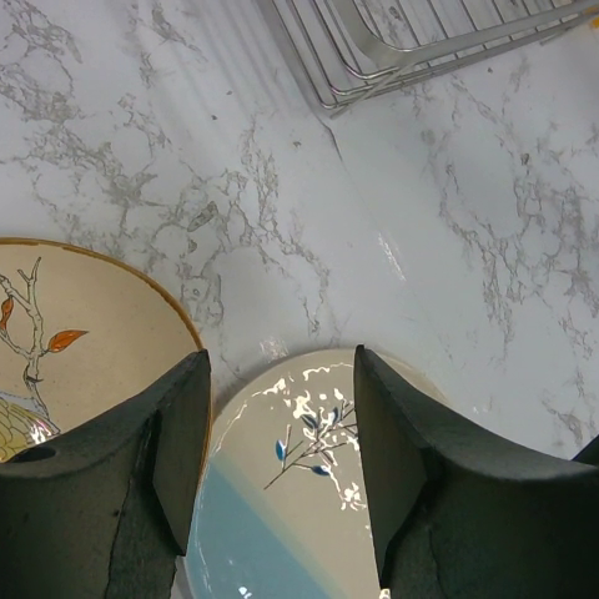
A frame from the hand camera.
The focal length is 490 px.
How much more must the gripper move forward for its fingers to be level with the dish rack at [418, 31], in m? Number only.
0.344
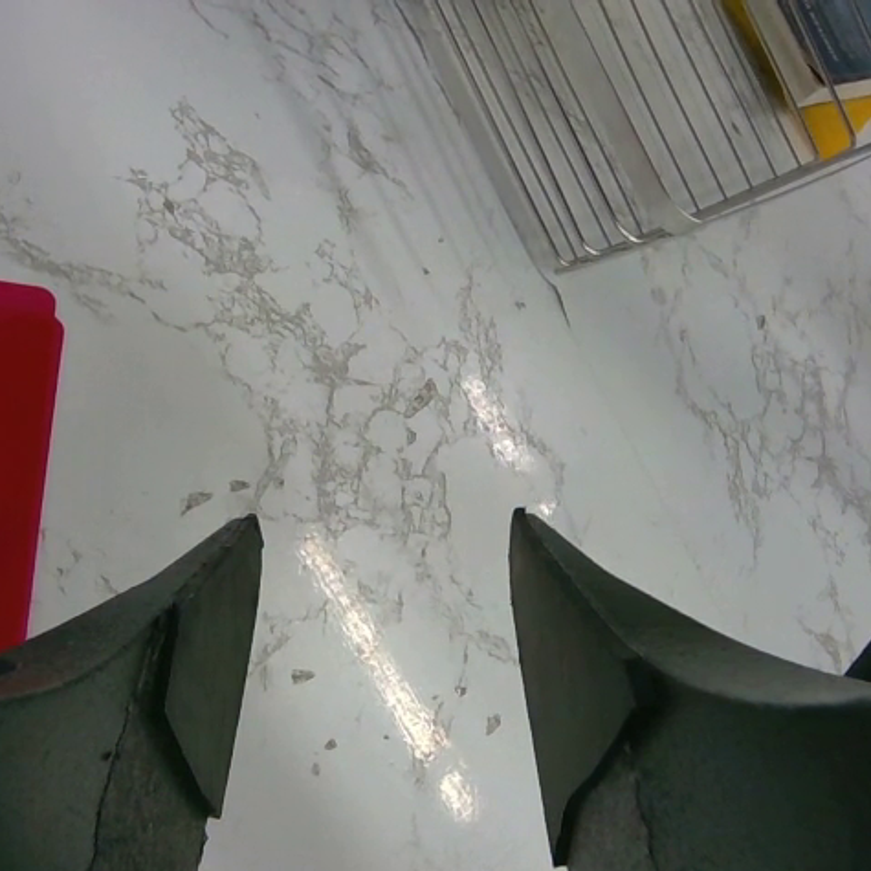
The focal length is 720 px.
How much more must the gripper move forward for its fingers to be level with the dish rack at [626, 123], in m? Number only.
0.241
